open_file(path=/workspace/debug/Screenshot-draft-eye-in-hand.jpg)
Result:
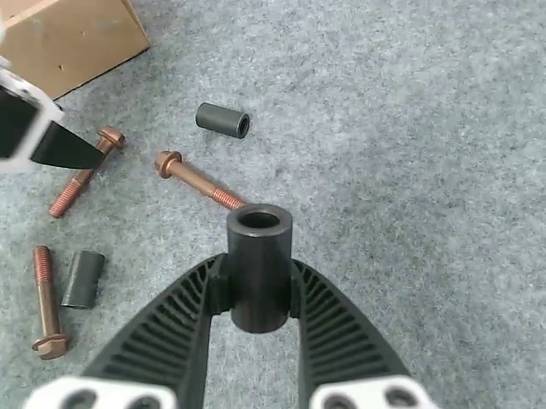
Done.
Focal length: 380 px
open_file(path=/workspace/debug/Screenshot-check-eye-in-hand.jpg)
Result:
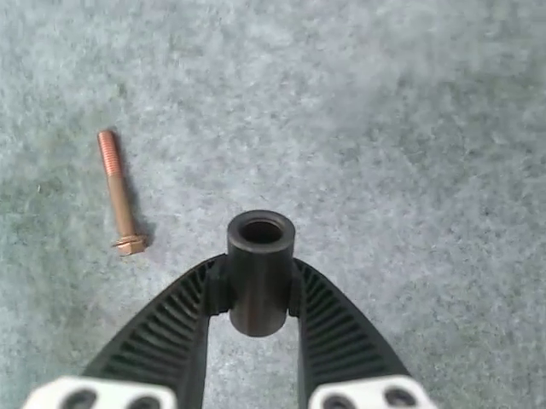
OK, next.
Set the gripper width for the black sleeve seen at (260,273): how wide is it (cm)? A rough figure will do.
From the image, the width of the black sleeve seen at (260,273) is estimated at 2 centimetres.
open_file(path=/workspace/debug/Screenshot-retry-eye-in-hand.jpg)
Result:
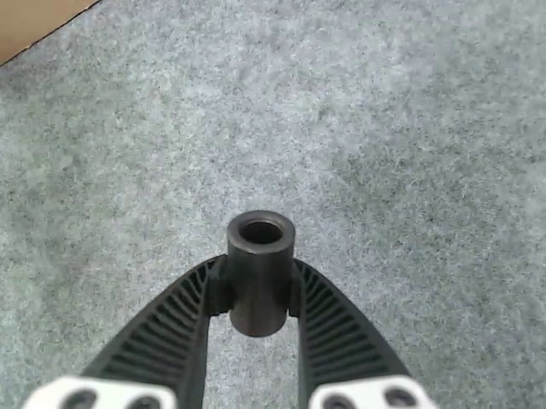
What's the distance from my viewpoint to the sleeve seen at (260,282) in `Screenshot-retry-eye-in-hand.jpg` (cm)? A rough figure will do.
The range from the camera to the sleeve seen at (260,282) in `Screenshot-retry-eye-in-hand.jpg` is 11 centimetres.
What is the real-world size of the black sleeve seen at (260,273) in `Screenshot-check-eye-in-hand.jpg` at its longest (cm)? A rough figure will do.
From one end to the other, the black sleeve seen at (260,273) in `Screenshot-check-eye-in-hand.jpg` is roughly 4 centimetres.
